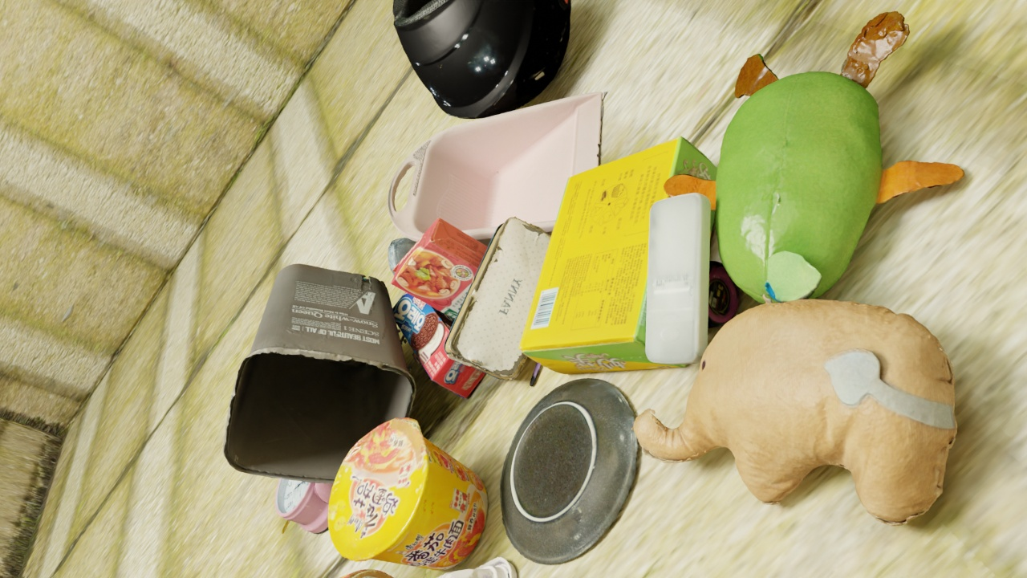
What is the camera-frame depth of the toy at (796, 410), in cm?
50.4
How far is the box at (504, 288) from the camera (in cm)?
81.0
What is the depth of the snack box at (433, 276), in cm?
89.2
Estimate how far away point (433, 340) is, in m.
0.908
